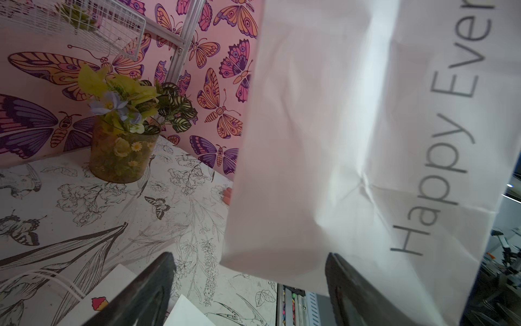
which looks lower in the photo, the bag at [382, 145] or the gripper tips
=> the gripper tips
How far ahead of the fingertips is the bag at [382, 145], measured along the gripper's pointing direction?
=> 0.029 meters
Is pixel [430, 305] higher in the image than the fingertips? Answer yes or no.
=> no
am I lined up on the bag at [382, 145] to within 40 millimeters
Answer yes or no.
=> no
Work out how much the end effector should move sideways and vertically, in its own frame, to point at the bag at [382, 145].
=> right 0.070 meters, up 0.050 meters
